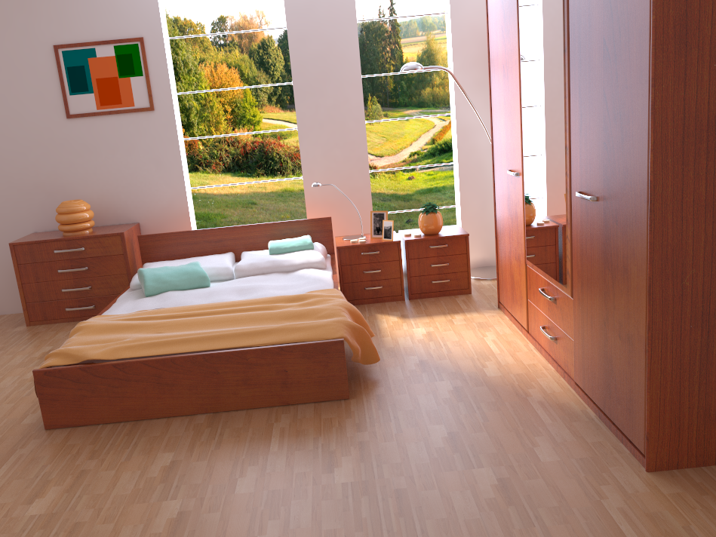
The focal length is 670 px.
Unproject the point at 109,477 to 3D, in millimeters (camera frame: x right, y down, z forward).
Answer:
(-981, 825, 2621)

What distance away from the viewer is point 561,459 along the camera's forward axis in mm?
2475

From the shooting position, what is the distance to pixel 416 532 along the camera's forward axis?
213 cm

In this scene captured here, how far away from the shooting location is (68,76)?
15.9 feet

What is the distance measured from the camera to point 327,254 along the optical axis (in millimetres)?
4806

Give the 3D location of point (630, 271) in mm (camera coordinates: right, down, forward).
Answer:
(943, 9, 2332)

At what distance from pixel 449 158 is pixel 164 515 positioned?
17.4 feet

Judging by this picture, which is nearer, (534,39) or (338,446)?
(338,446)

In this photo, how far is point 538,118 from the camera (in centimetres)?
314

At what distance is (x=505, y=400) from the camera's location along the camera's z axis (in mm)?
2985

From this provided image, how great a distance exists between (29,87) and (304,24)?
206cm

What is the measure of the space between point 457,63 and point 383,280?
1733 mm

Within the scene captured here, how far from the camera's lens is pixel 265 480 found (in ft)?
8.21

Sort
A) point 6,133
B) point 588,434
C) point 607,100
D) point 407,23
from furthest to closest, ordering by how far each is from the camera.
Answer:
point 407,23 > point 6,133 > point 588,434 > point 607,100

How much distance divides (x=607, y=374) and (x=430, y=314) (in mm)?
1735

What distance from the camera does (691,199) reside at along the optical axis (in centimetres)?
213

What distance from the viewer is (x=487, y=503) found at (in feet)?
7.37

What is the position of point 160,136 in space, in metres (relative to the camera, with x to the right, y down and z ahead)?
(-1.48, -0.98, 4.97)

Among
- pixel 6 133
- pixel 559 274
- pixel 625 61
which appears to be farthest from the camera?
pixel 6 133

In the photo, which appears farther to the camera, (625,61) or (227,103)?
(227,103)

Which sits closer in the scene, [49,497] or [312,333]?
[49,497]

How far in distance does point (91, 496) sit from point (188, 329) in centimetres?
101

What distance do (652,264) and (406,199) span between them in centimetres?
506
